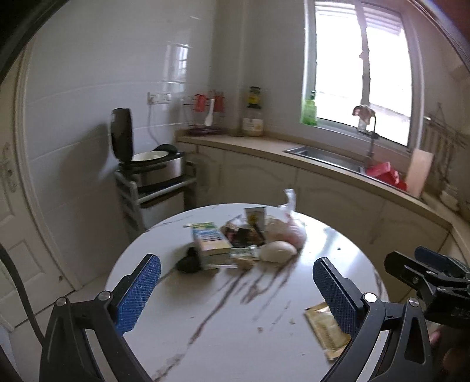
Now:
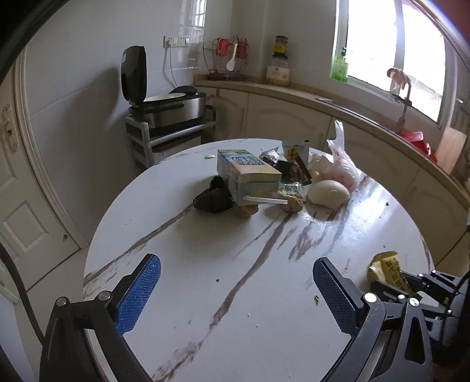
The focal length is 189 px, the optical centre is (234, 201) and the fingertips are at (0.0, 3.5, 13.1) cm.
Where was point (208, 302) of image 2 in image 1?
[185, 331]
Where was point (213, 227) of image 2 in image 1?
[189, 282]
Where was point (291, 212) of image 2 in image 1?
[246, 270]
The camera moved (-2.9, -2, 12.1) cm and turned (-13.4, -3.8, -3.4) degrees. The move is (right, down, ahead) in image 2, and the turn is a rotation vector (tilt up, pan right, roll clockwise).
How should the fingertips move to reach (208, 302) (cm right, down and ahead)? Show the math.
In image 1: (185, 331)
Lens distortion: too large to triangulate
Depth ~ 20.5 cm
Right of the camera ~ -3.2 cm
Down from the camera ~ 12.3 cm
From the fingertips = (right, down, depth) - fingertips = (-3.2, 12.3, 20.5) - (0.0, 3.5, 13.1) = (-3.2, 8.8, 7.4) cm
Between the fingers? no
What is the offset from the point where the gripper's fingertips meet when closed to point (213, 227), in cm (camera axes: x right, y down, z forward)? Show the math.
In image 1: (189, 282)
Lens distortion: too large to triangulate
Depth ~ 29.1 cm
Right of the camera = (x - centre x) * depth / focal length = (213 - 234) * 29.1 / 189 = -3.2 cm
Down from the camera = (y - centre y) * depth / focal length = (227 - 201) * 29.1 / 189 = 4.0 cm
From the fingertips = (right, down, depth) - fingertips = (-3.2, 4.0, 29.1) - (0.0, 3.5, 13.1) = (-3.2, 0.5, 16.0) cm
Between the fingers? no
